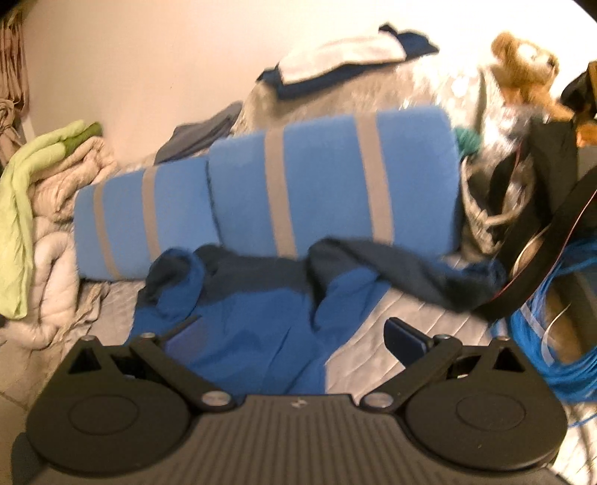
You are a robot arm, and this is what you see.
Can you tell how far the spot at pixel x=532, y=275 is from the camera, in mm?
The camera is 344 millimetres from the spot at pixel x=532, y=275.
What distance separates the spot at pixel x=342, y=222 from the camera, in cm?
I'd say 59.5 centimetres.
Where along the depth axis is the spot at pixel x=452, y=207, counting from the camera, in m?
Maybe 0.526 metres.
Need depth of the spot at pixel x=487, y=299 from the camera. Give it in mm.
The camera is 383 millimetres from the spot at pixel x=487, y=299.
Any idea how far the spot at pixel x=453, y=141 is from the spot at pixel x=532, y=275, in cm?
approx 32.3 centimetres
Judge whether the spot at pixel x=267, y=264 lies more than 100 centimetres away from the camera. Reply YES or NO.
NO
